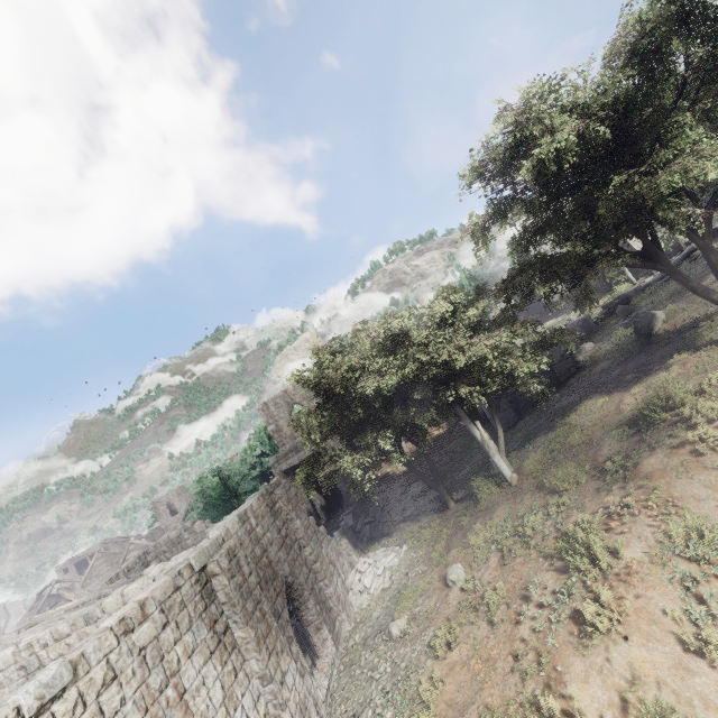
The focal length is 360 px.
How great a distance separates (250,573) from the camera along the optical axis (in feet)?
33.7

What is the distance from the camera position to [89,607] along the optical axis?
10.2 m

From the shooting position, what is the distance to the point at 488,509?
14.1 meters

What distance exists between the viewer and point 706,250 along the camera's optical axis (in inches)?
489

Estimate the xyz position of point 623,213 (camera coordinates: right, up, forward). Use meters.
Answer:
(9.12, 5.02, 12.40)

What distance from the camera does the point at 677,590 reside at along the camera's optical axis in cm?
743

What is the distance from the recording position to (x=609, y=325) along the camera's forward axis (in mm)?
25797

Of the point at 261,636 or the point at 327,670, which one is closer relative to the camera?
the point at 261,636

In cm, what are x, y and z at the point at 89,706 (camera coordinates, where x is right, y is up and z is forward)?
(-422, -543, 561)

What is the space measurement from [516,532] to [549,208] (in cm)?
1221

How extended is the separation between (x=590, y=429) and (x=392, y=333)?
8555 millimetres

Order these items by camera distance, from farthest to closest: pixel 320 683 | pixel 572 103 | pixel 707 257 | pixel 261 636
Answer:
pixel 707 257 → pixel 320 683 → pixel 572 103 → pixel 261 636

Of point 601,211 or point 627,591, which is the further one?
point 601,211

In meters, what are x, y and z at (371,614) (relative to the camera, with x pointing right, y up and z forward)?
(0.50, -9.94, 13.98)

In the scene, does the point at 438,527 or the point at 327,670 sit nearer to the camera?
the point at 327,670

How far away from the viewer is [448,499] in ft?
57.6

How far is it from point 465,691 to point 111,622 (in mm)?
7483

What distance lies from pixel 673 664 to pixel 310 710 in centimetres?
858

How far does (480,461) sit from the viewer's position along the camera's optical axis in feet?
66.4

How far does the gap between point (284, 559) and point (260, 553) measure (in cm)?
150

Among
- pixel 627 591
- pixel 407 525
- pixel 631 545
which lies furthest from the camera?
pixel 407 525

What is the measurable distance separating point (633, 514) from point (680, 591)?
2.03 m

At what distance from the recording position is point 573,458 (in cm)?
1325
